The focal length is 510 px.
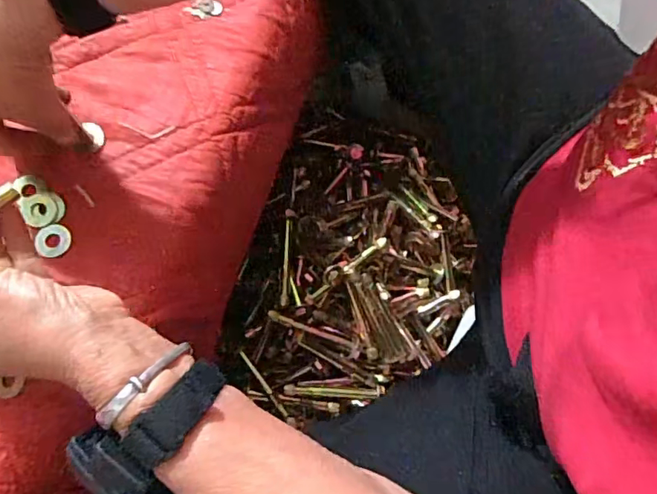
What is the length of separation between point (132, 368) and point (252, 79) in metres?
0.25

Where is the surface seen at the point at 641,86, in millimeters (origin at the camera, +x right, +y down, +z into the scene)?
(143, -73, 243)

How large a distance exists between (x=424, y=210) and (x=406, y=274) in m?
0.08

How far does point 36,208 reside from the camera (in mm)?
362

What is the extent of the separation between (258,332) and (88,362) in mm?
308

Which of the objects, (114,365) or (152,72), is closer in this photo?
(114,365)

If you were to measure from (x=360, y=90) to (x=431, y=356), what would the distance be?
38.4cm

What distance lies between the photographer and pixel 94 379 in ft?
0.82

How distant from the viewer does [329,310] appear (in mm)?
571

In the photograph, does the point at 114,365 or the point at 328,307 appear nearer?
the point at 114,365

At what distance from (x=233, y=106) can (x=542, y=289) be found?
259mm

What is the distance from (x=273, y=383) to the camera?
0.54 meters

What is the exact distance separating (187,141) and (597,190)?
275mm

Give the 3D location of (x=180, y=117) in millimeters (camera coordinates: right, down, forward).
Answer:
(-112, -97, 389)

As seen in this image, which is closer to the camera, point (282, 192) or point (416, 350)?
point (416, 350)

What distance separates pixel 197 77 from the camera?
40.3 centimetres

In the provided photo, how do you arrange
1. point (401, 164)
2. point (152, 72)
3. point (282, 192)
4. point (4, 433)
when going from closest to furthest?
point (4, 433) → point (152, 72) → point (282, 192) → point (401, 164)

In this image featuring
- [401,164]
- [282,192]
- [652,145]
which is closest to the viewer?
[652,145]

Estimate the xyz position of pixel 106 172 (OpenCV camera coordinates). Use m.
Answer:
(-0.164, -0.055, 0.378)

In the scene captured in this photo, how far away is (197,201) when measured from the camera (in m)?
0.38

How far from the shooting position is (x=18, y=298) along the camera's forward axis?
9.80 inches

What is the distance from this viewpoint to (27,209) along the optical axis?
14.21 inches

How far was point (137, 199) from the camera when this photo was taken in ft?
1.22
